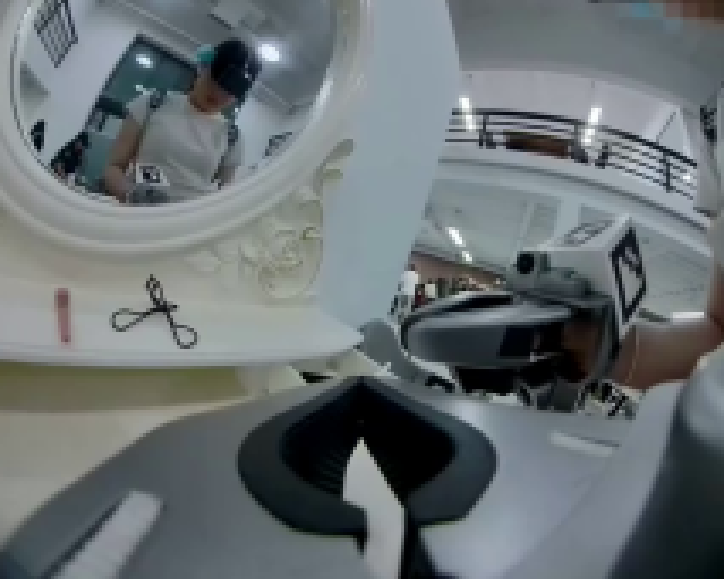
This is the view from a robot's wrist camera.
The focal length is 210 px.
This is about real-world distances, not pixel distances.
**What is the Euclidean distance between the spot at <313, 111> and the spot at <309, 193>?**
Around 14.3 cm.

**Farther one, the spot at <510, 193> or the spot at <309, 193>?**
The spot at <510, 193> sits farther back.

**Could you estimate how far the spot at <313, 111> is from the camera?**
I'd say 27.8 cm.

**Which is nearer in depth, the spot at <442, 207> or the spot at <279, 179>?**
The spot at <279, 179> is closest.

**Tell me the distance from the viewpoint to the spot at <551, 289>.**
I'd estimate 12.2 cm.

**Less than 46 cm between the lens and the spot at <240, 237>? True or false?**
True.

